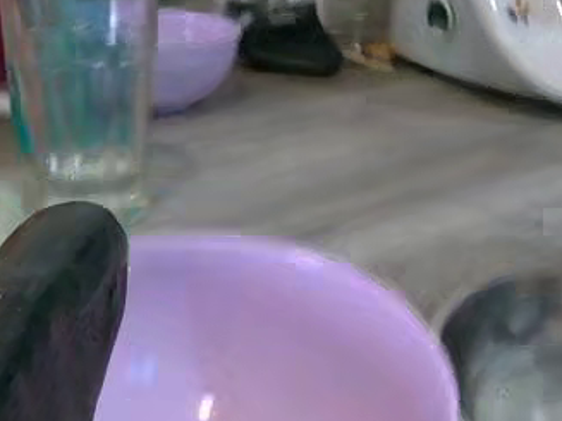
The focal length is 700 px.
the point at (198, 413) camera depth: 23.8 centimetres.
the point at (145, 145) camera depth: 40.7 centimetres.
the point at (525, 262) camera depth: 37.5 centimetres.
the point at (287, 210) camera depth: 42.3 centimetres.
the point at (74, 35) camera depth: 35.9 centimetres.
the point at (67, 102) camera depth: 37.5 centimetres.
